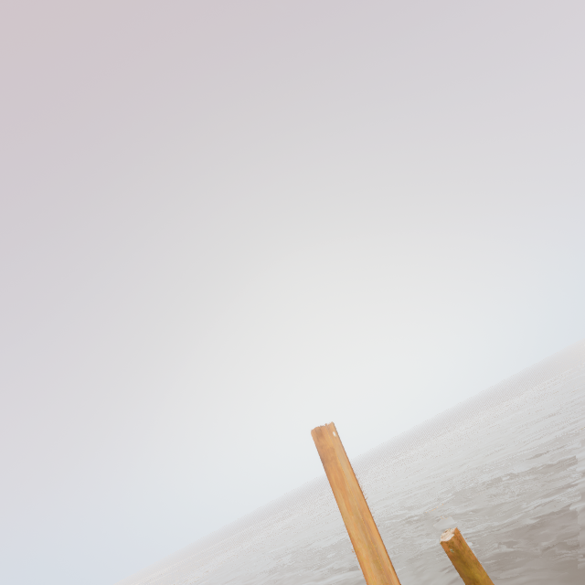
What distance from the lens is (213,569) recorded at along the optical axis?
53906 millimetres

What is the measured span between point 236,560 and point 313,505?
32.6 metres

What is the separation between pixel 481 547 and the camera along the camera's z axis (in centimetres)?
1332

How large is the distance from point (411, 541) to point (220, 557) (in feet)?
236

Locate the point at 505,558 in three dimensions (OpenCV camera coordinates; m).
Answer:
(8.39, 10.48, 11.50)

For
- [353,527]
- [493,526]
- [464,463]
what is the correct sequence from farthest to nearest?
1. [464,463]
2. [493,526]
3. [353,527]

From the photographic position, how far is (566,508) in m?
12.8

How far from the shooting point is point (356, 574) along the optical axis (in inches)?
692

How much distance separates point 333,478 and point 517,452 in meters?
30.6

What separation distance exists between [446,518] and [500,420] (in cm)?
4373

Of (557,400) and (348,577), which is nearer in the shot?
(348,577)

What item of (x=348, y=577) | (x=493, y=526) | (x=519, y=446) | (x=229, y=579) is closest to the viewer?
(x=493, y=526)

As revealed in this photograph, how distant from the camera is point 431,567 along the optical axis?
13.8 metres

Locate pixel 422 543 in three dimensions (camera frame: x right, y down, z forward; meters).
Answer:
(7.58, 14.61, 17.03)

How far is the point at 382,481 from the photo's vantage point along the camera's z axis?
5288 cm

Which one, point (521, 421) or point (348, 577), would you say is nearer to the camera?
point (348, 577)

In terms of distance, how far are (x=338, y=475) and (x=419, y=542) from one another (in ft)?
63.1

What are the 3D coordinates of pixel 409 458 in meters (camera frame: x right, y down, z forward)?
(27.03, 38.18, 67.31)

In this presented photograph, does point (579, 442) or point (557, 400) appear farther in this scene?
point (557, 400)

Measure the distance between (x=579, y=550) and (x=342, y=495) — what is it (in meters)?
12.1

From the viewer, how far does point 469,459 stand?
109ft

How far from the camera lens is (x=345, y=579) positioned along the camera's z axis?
1769cm

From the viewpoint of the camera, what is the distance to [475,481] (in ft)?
77.7
